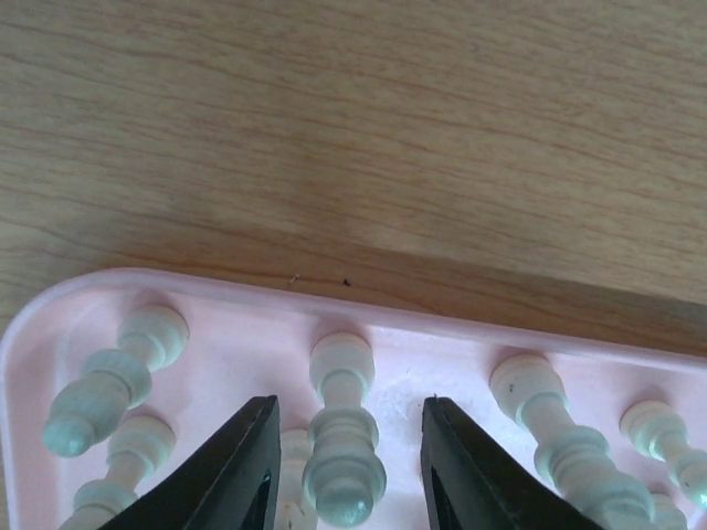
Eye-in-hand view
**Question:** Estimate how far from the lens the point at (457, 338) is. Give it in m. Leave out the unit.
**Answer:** 0.117

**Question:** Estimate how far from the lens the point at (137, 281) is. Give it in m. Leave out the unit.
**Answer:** 0.100

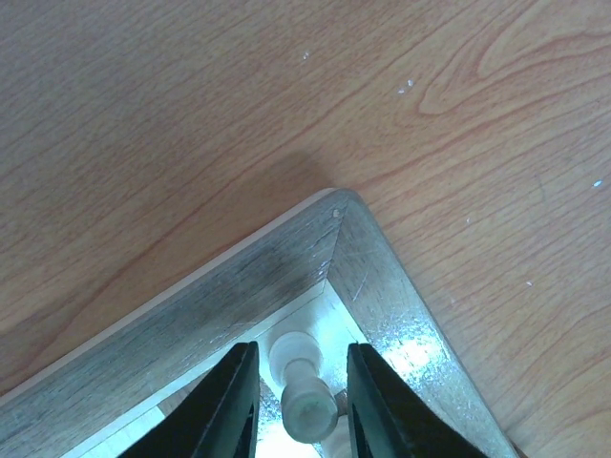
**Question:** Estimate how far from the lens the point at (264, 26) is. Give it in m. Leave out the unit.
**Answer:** 0.125

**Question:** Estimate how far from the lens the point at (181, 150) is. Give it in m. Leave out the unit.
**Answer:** 0.126

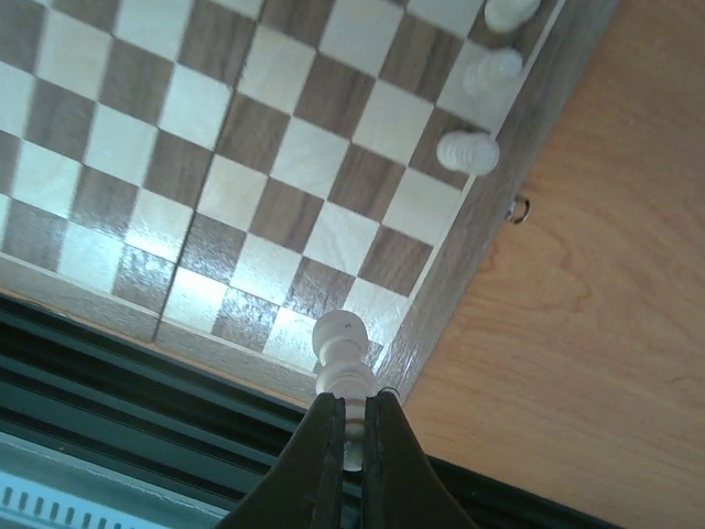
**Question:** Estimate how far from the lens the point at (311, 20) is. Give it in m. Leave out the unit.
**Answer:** 0.190

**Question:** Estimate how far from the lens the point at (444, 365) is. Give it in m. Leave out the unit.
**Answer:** 0.267

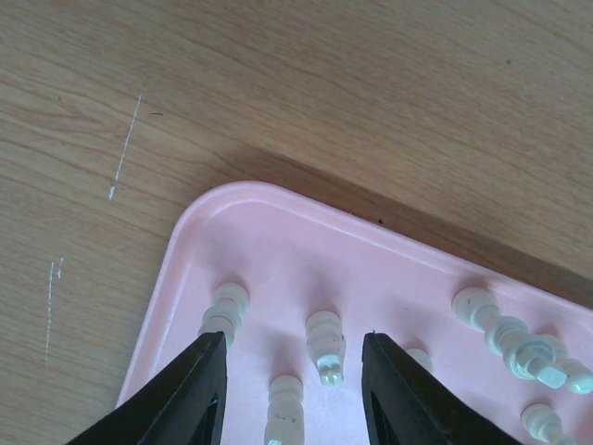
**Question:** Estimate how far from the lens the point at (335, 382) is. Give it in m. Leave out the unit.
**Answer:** 0.133

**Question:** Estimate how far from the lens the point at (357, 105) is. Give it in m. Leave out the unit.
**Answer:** 0.150

